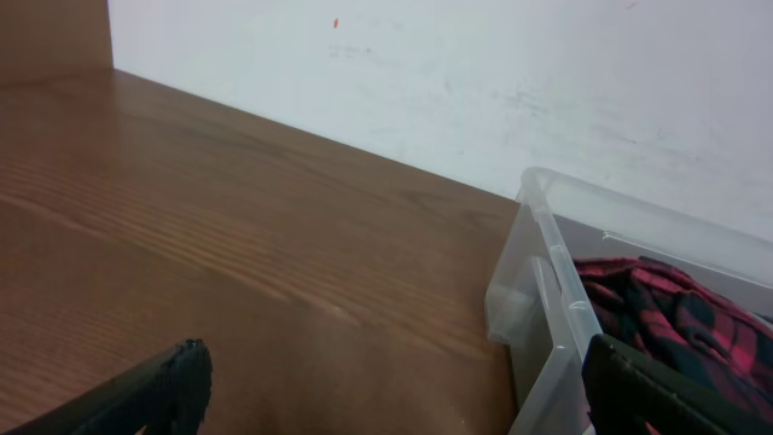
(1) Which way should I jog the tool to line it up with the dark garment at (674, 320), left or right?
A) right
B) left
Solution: A) right
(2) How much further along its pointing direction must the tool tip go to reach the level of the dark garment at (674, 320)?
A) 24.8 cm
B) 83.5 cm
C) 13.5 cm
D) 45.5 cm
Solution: C) 13.5 cm
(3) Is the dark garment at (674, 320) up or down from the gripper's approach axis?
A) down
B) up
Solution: A) down
